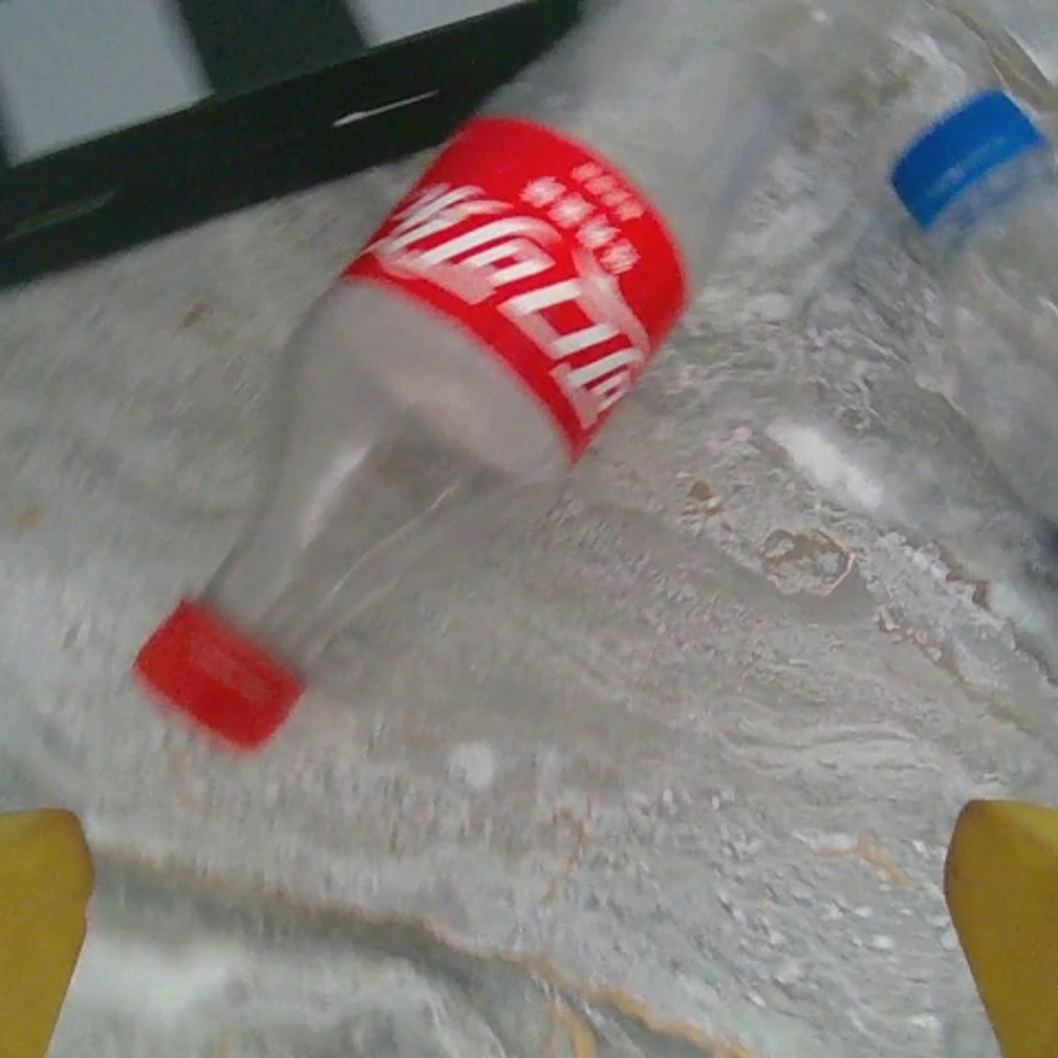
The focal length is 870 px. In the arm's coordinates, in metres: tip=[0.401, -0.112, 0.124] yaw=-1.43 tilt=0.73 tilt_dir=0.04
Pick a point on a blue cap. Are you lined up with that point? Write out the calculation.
Blue cap: pixel (988, 131)
Spot straight below the gripper: (473, 813)
Gap right in the image ~ 0.112 m
Gap up in the image ~ 0.147 m
Image right, in the arm's axes = (cos(yaw), sin(yaw)) = (cos(-1.43), sin(-1.43)) = (0.140, -0.990)
Image up, in the arm's axes = (-sin(yaw), cos(yaw)) = (0.990, 0.140)
Move = gap right * image right + gap up * image up = 0.112 * (0.140, -0.990) + 0.147 * (0.990, 0.140) = (0.161, -0.090) m
Goal = tip + move = (0.401, -0.112) + (0.161, -0.090) = (0.562, -0.202) m
Length of the move = sqrt(0.161**2 + (-0.090)**2) = 0.184 m
Lined up (within 0.02 m)? 0.184 >= 0.02, so no
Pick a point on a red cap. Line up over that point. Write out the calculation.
Red cap: pixel (199, 662)
Spot straight below the gripper: (473, 813)
Gap right in the image ~ -0.052 m
Gap up in the image ~ 0.029 m
Image right, in the arm's axes = (cos(yaw), sin(yaw)) = (cos(-1.43), sin(-1.43)) = (0.140, -0.990)
Image up, in the arm's axes = (-sin(yaw), cos(yaw)) = (0.990, 0.140)
Move = gap right * image right + gap up * image up = -0.052 * (0.140, -0.990) + 0.029 * (0.990, 0.140) = (0.021, 0.056) m
Goal = tip + move = (0.401, -0.112) + (0.021, 0.056) = (0.422, -0.056) m
Length of the move = sqrt(0.021**2 + 0.056**2) = 0.060 m
Lined up before moving (within 0.02 m)? 0.060 >= 0.02, so no
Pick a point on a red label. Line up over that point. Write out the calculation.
Red label: pixel (523, 236)
Spot straight below the gripper: (473, 813)
Gap right in the image ~ 0.006 m
Gap up in the image ~ 0.103 m
Image right, in the arm's axes = (cos(yaw), sin(yaw)) = (cos(-1.43), sin(-1.43)) = (0.140, -0.990)
Image up, in the arm's axes = (-sin(yaw), cos(yaw)) = (0.990, 0.140)
Move = gap right * image right + gap up * image up = 0.006 * (0.140, -0.990) + 0.103 * (0.990, 0.140) = (0.103, 0.008) m
Goal = tip + move = (0.401, -0.112) + (0.103, 0.008) = (0.504, -0.104) m
Length of the move = sqrt(0.103**2 + 0.008**2) = 0.103 m
Lined up before moving (within 0.02 m)? 0.103 >= 0.02, so no
